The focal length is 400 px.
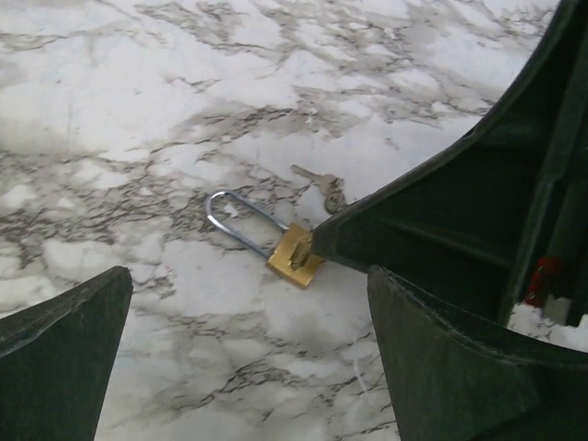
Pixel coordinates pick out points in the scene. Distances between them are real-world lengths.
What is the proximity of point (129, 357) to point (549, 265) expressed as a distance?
0.592ft

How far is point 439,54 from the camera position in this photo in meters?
0.334

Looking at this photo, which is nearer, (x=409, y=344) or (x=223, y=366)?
(x=409, y=344)

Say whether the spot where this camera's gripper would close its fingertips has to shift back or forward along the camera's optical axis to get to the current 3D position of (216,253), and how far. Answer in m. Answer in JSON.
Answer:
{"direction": "forward", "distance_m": 0.073}

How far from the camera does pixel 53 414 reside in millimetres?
90

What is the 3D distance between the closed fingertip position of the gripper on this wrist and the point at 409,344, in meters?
0.064

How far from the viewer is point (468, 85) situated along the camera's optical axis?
13.10 inches

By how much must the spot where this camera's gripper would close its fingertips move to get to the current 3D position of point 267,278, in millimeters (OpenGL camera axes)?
(2, -13, -78)

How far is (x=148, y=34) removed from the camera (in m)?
0.253

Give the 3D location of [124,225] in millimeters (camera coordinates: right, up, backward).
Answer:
(-92, -3, -210)

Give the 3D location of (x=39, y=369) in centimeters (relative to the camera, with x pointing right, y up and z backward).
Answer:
(-5.7, -3.3, -8.4)

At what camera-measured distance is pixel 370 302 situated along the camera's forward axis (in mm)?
148

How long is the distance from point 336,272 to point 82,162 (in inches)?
6.25

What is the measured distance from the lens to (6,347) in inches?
2.89

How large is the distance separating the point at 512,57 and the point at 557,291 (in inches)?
12.10

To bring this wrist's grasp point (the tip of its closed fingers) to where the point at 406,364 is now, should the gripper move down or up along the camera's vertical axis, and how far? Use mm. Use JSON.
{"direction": "down", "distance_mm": 19}

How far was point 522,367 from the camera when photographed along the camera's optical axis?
63mm

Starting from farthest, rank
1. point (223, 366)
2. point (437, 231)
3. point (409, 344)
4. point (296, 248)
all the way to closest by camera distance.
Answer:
point (296, 248)
point (223, 366)
point (437, 231)
point (409, 344)

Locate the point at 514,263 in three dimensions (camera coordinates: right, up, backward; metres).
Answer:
(0.071, -0.014, -0.132)

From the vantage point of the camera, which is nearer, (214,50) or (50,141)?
(50,141)

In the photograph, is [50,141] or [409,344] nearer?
[409,344]

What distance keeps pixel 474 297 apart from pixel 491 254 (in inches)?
0.74

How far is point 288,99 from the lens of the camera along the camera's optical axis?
0.272 m

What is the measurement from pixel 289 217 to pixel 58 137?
139 mm

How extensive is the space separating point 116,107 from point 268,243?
0.121m

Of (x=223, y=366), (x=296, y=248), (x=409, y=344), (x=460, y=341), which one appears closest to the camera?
(x=460, y=341)

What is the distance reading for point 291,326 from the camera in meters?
0.221
